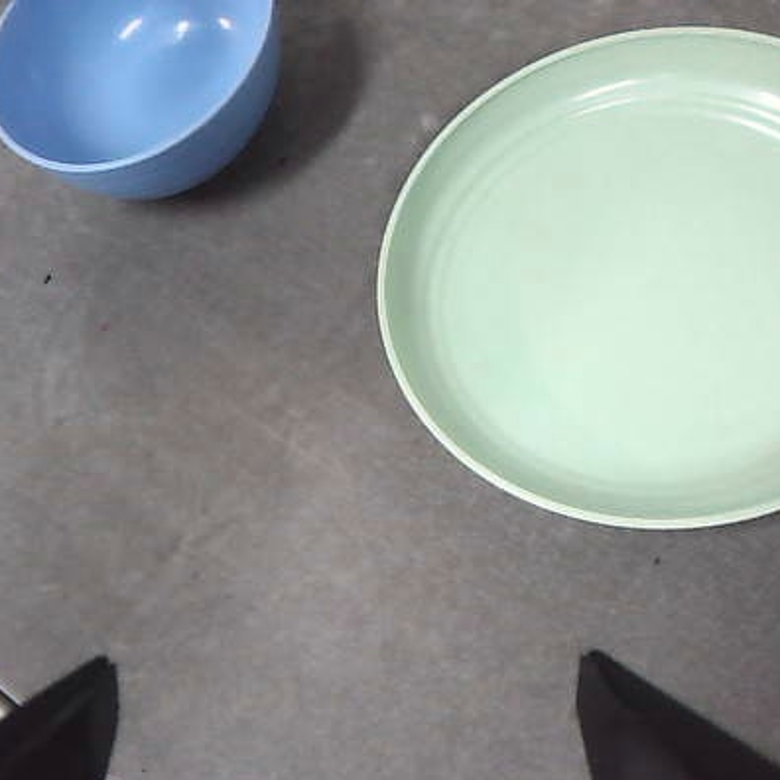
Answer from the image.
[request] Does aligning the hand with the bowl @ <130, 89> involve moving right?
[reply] no
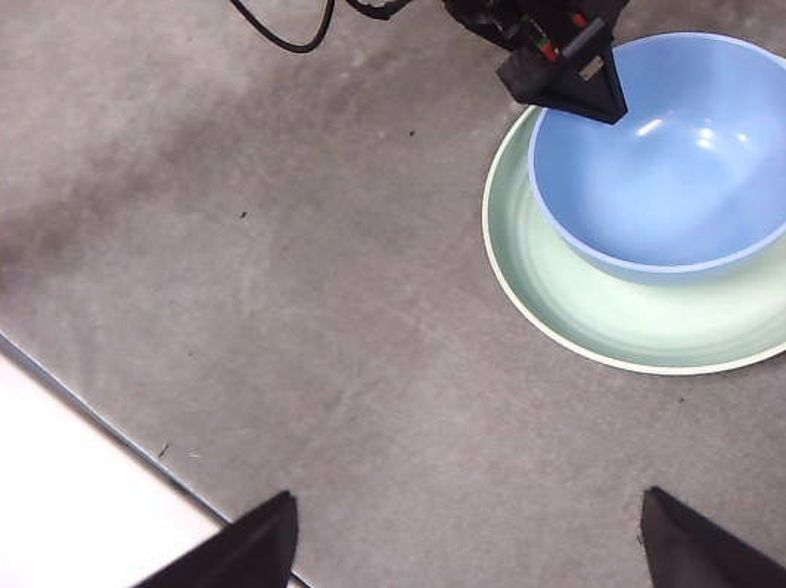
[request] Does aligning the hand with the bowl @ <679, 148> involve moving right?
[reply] yes
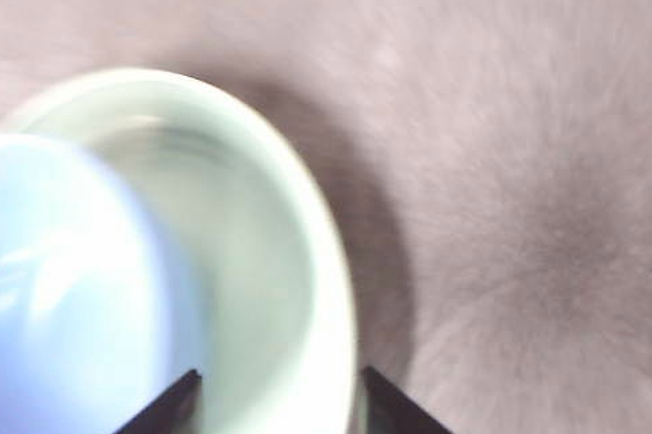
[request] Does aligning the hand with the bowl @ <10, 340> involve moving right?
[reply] no
